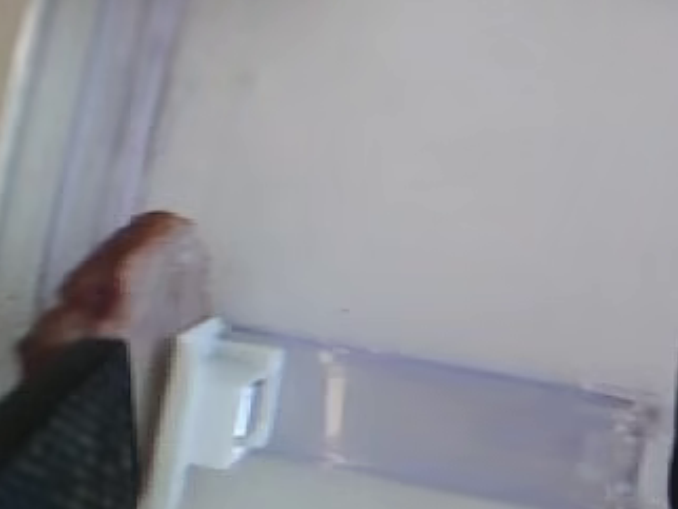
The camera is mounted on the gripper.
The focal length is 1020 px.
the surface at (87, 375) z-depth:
10.9 cm
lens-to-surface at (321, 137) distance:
28.0 cm
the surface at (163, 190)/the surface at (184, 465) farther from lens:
the surface at (163, 190)
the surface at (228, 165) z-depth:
28.4 cm
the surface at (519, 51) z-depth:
27.2 cm
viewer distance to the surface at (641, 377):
27.3 cm
